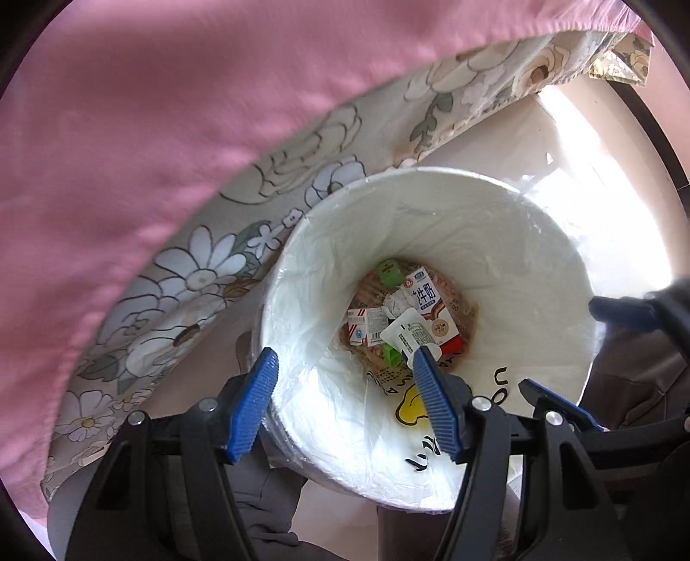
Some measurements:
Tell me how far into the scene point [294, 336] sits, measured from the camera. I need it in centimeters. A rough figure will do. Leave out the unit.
20
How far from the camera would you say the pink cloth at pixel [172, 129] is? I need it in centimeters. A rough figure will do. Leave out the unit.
3
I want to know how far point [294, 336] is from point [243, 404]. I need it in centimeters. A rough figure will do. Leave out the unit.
12
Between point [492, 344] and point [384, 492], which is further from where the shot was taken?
point [492, 344]
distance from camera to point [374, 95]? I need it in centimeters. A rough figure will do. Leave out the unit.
8
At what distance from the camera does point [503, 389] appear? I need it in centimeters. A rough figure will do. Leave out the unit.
23
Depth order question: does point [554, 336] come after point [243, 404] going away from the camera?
yes
